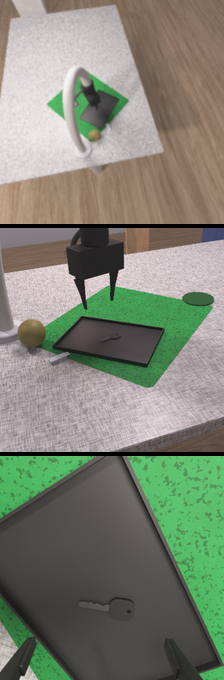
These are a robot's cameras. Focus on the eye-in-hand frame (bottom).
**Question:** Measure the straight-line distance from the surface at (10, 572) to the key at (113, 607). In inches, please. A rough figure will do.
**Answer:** It's about 4 in.

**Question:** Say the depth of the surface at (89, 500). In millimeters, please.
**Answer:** The camera is 167 mm from the surface at (89, 500).

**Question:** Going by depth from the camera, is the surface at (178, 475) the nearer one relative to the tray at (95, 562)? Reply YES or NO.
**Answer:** YES.

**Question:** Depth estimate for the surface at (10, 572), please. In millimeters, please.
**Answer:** Roughly 192 mm from the viewpoint.

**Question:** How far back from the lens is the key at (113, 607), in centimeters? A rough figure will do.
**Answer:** The depth is 20 cm.

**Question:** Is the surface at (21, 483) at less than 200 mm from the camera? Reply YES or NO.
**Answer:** YES.

